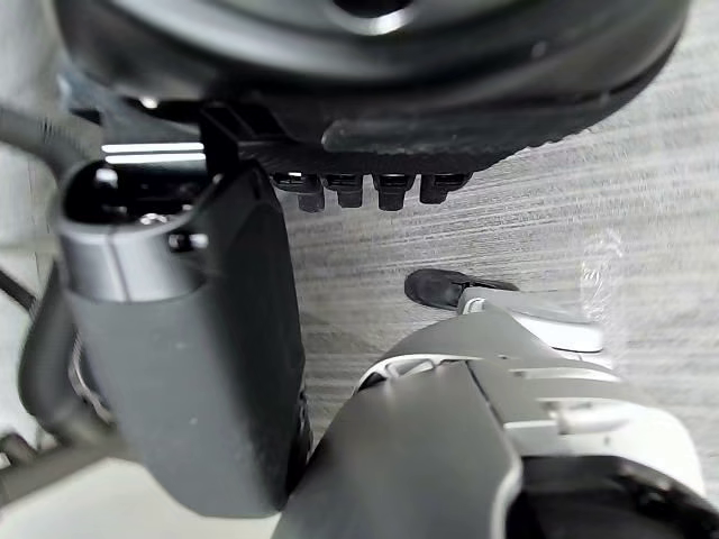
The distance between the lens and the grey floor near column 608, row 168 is 21.1 in.
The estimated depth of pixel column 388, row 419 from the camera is 3.0 in.
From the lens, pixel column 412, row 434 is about 2.8 in away.
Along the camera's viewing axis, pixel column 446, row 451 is 2.6 in out.
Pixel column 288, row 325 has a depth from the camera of 2.8 in.
